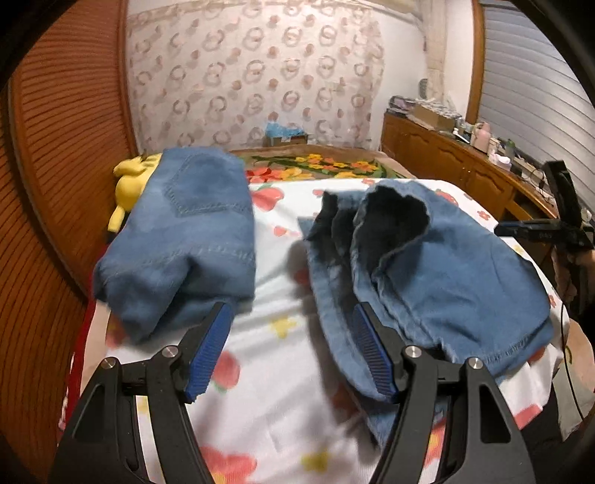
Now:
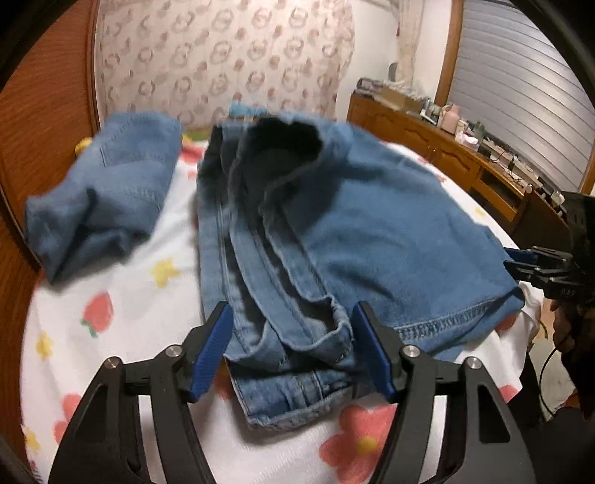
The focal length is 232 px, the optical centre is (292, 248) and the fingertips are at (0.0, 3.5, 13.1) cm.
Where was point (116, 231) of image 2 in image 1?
[221, 298]
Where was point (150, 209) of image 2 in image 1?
[251, 271]
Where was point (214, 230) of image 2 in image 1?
[328, 291]
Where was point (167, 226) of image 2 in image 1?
[266, 284]
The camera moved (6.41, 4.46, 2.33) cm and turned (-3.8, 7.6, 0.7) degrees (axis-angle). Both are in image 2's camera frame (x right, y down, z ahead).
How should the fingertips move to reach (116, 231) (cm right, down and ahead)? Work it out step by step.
Match in image 1: (221, 298)
Lens distortion: too large to triangulate
Estimated depth ~ 14.8 cm
Right of the camera ~ -14.4 cm
Down from the camera ~ -1.4 cm
From the fingertips = (right, down, depth) - fingertips = (-14.4, -1.4, 14.8) - (0.0, 3.5, 13.1) = (-14.4, -4.9, 1.7) cm
Is that point where the fingertips would close? no
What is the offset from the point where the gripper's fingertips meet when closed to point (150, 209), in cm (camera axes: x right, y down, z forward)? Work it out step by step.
Match in image 1: (251, 271)
Lens distortion: too large to triangulate
Estimated depth ~ 18.8 cm
Right of the camera ~ -13.5 cm
Down from the camera ~ -3.7 cm
From the fingertips = (right, down, depth) - fingertips = (-13.5, -3.7, 18.8) - (0.0, 3.5, 13.1) = (-13.5, -7.2, 5.7) cm
Is that point where the fingertips would close? no
